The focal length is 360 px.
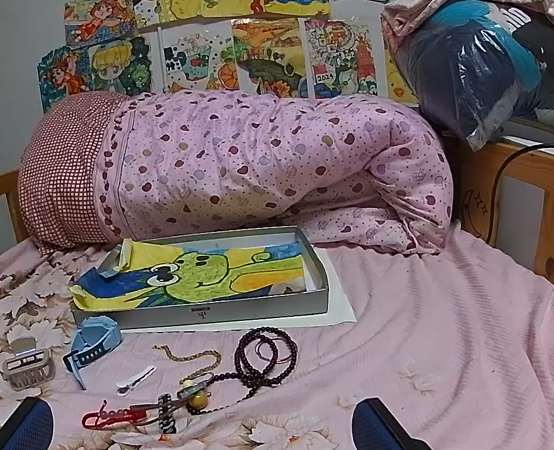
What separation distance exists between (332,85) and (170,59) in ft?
2.06

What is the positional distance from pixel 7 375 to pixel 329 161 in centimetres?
58.0

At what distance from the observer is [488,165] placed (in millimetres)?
601

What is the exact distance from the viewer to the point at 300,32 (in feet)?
4.18

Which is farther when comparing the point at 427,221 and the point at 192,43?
the point at 192,43

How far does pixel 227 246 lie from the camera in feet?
2.21

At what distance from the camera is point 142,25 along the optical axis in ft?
3.93

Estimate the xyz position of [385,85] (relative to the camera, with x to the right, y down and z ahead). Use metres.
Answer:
(0.463, -0.584, 1.361)

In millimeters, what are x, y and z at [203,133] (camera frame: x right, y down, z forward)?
(-140, -187, 693)

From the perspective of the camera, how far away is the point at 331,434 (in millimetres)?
260

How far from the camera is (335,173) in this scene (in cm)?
63.9

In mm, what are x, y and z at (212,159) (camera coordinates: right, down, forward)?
(-115, -125, 654)

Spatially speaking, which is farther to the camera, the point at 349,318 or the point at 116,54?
the point at 116,54

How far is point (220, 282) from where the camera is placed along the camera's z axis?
55.1 cm

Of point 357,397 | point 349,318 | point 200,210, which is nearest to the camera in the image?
point 357,397

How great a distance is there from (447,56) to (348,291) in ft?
1.59

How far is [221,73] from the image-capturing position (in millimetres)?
1294

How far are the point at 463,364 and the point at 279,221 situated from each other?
1.563ft

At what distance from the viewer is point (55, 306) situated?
49.3cm

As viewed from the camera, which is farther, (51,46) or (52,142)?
(51,46)

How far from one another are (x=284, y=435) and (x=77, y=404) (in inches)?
8.33

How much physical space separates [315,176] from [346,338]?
32.1 centimetres

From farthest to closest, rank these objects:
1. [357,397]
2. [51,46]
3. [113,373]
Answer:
1. [51,46]
2. [113,373]
3. [357,397]
